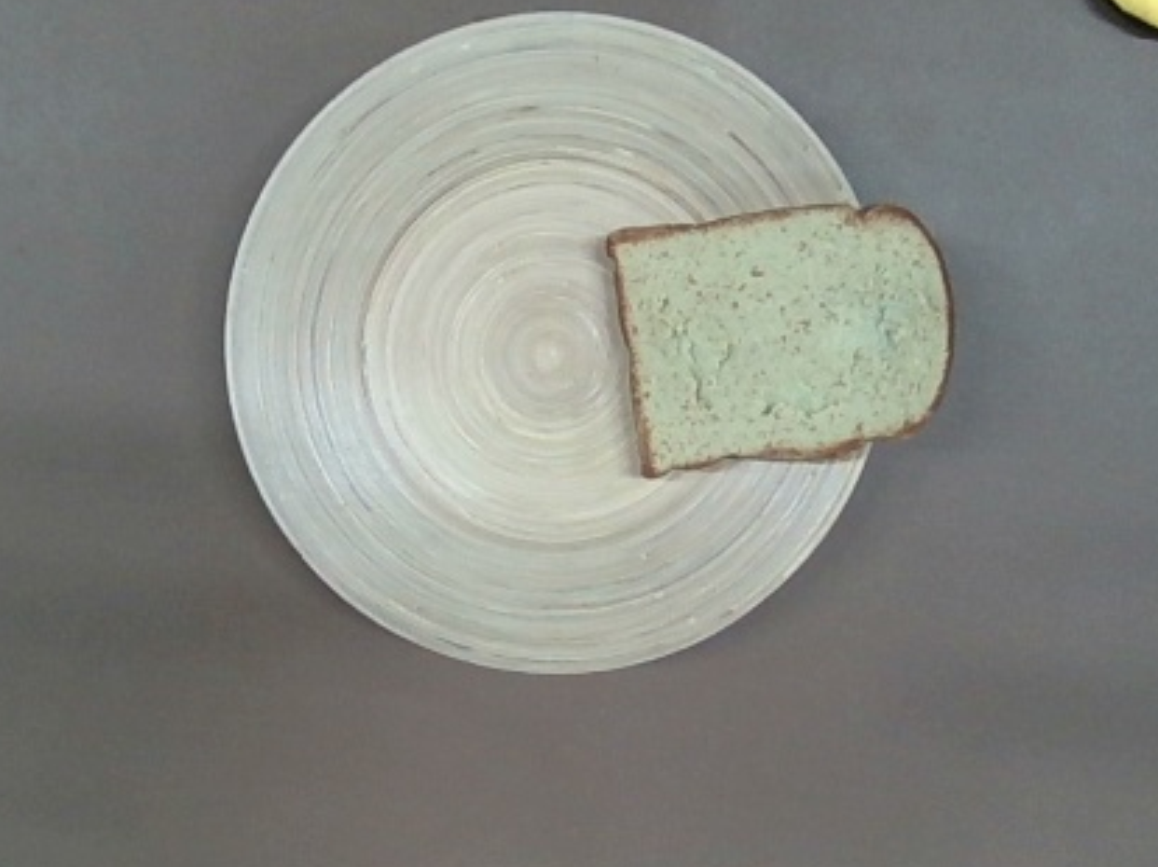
Query: Judging by the image, which way, down or up, should the crust at <882, 213> go to reach the plate at <429, 381>?
Result: down
Query: Moving the bread at <790, 334> toward the plate at <429, 381>: is that a move to the left or to the right in this view?
Result: left
Query: Compared with the crust at <882, 213>, is the plate at <429, 381> further right or left in the photo?
Result: left
Query: Does the bread at <790, 334> stay within the width that fits between gripper fingers opened to 30 cm?
Result: yes
